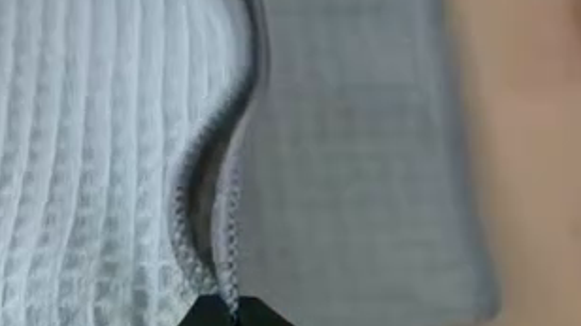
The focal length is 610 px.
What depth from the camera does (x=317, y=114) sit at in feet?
0.606

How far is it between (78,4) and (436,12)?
0.110 meters

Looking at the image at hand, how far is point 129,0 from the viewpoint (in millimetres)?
182

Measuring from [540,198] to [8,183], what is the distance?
0.156 m

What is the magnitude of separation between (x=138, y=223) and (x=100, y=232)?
1.0 cm

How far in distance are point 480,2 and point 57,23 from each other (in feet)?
0.434

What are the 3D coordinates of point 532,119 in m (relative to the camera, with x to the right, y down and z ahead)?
(0.073, -0.012, 0.206)

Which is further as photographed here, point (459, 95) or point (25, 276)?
point (459, 95)

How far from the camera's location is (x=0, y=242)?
0.497 feet

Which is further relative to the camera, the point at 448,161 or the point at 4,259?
the point at 448,161

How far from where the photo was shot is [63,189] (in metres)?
0.160

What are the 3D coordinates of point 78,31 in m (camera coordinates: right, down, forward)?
(-0.063, -0.039, 0.177)

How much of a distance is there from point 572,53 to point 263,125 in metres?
0.105

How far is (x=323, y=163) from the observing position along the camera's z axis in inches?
7.13

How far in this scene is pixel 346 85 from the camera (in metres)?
0.190

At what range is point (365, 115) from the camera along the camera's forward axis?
18.9 cm

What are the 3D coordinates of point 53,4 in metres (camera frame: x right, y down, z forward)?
(-0.071, -0.048, 0.178)

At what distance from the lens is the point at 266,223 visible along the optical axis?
0.558 feet

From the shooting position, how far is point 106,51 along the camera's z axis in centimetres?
17.6

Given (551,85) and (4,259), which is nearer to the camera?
(4,259)
